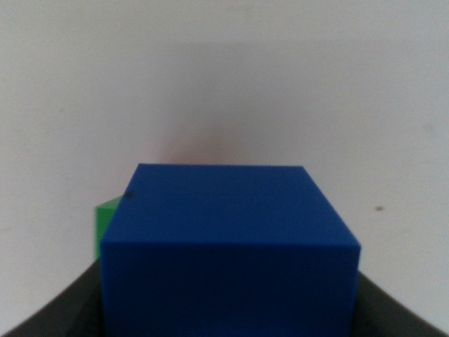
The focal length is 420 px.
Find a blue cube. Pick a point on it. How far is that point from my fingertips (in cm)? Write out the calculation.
Where the fingertips would meet: at (216, 284), depth ≈ 11.9 cm
Blue cube: at (230, 248), depth ≈ 9.2 cm
Forward = object depth − fingertip depth = 9.2 − 11.9 = -2.7 cm
Right of the fingertips ≈ 0.1 cm
Down from the fingertips ≈ -1.5 cm
Total distance = √(forward² + right² + down²) = √((-2.7)² + 0.1² + (-1.5)²) = 3.1 cm
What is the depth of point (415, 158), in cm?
26.5
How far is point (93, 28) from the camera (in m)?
0.29
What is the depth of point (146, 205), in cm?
10.8
